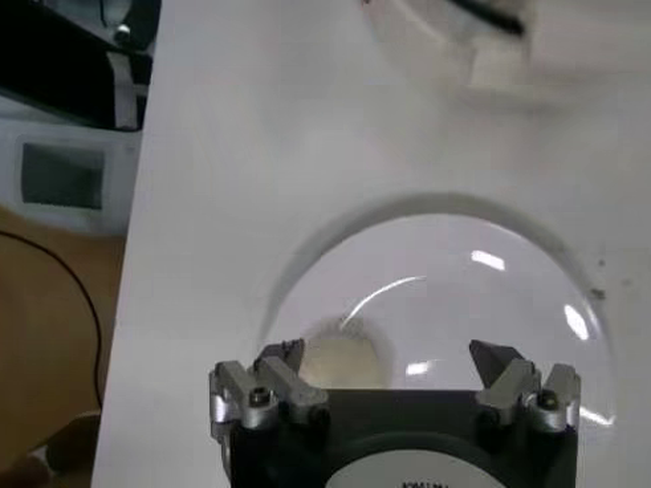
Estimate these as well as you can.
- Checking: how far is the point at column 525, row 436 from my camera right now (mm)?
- 136 millimeters
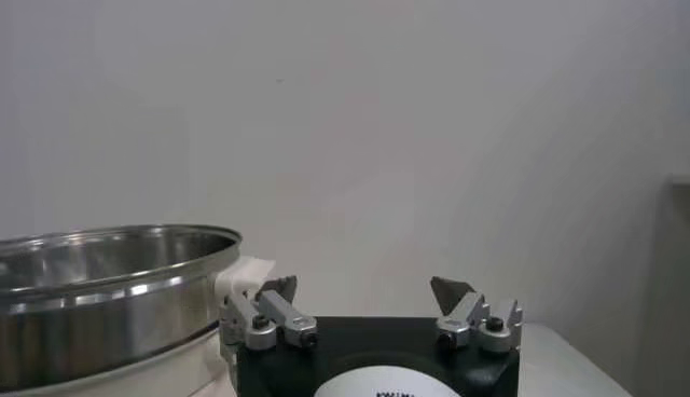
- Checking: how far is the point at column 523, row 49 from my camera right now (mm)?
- 657 millimeters
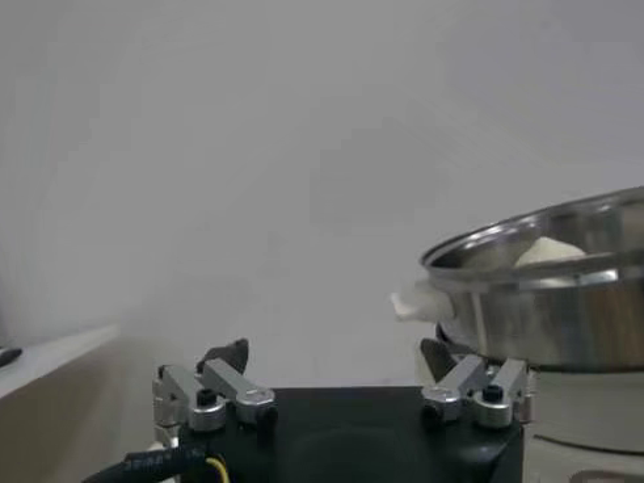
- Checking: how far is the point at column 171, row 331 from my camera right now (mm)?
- 710 millimeters
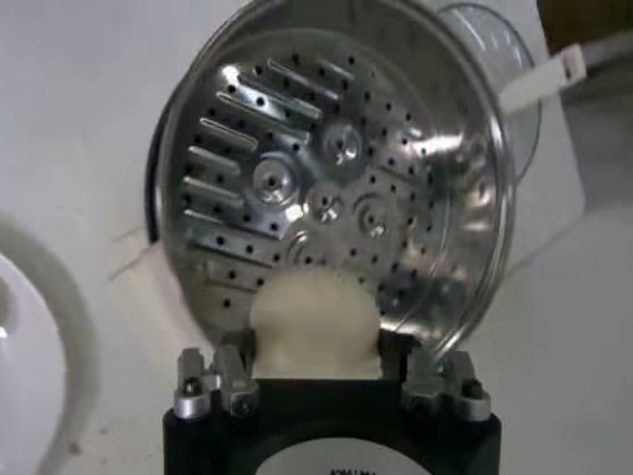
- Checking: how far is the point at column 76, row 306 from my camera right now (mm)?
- 410 millimeters
